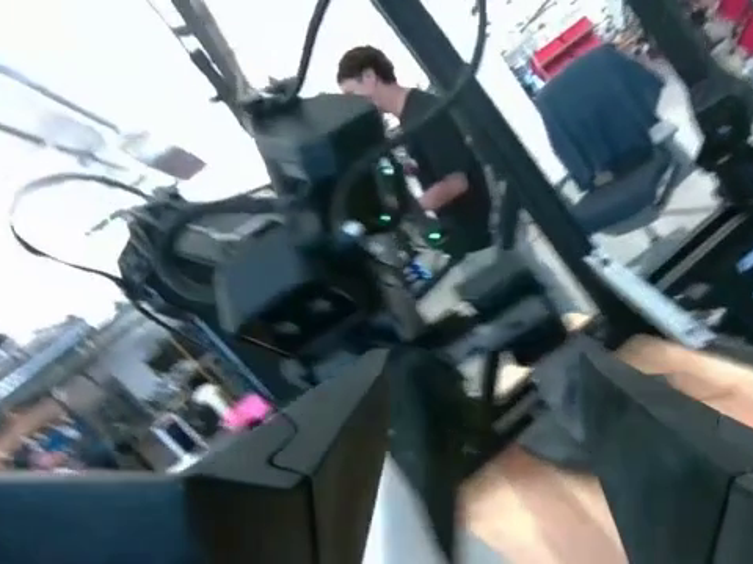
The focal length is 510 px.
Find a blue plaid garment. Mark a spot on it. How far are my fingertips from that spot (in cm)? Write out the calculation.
Where the fingertips would meet: pixel (491, 376), depth ~ 11.0 cm
Blue plaid garment: pixel (595, 102), depth ~ 252.5 cm
Ahead = object depth - fingertip depth = 252.5 - 11.0 = 241.5 cm
Right of the fingertips ~ 74.2 cm
Down from the fingertips ~ -94.1 cm
Straight-line distance = sqrt(ahead**2 + right**2 + down**2) = sqrt(241.5**2 + 74.2**2 + (-94.1)**2) = 269.6 cm
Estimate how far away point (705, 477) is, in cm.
6.4
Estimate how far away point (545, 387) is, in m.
0.535
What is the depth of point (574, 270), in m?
0.595
